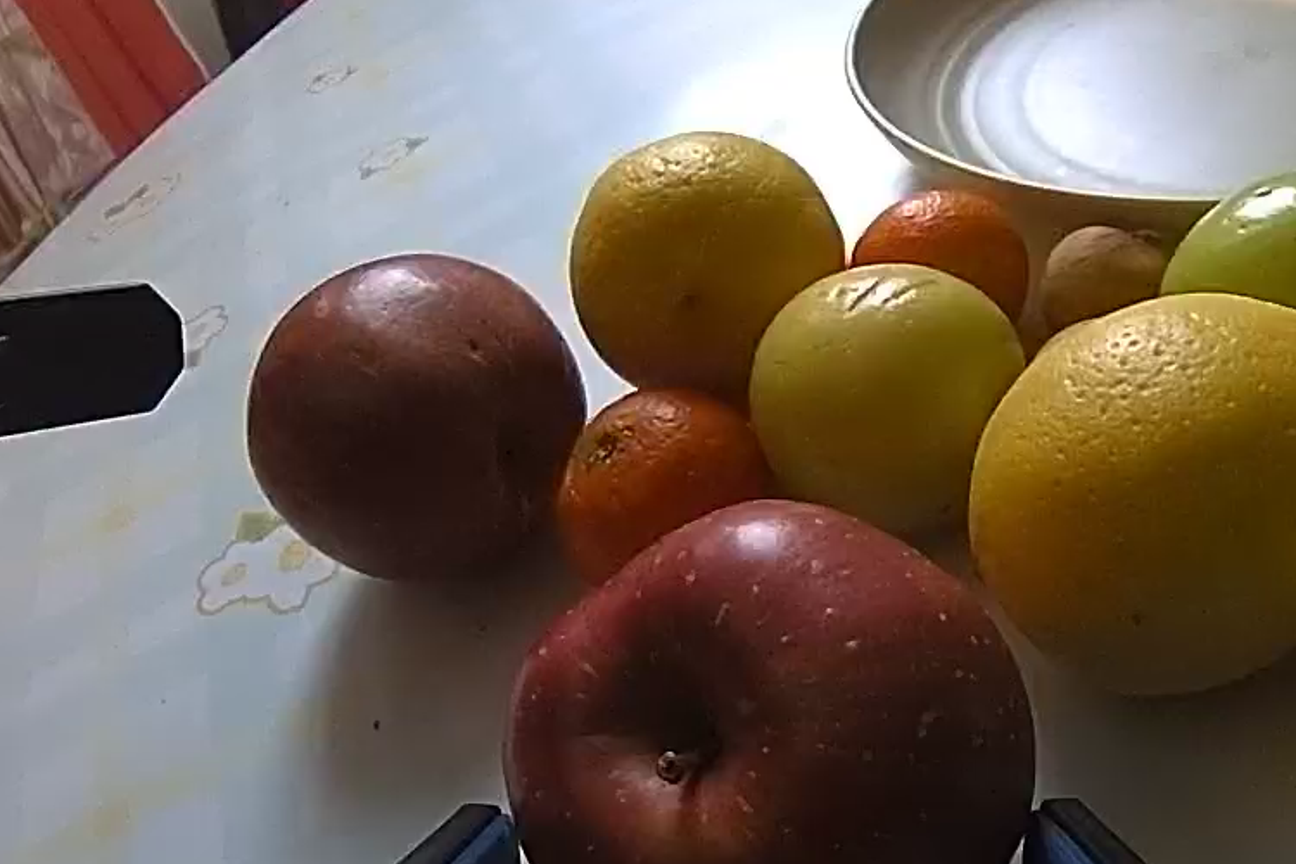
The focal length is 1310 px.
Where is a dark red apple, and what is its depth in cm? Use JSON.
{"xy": [417, 415], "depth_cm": 22.8}
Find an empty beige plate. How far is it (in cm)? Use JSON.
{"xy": [1229, 44], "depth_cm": 30.7}
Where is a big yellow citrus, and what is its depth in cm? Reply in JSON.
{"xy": [1177, 493], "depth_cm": 16.1}
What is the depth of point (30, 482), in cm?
35.6
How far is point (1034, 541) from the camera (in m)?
0.172
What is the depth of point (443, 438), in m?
0.230
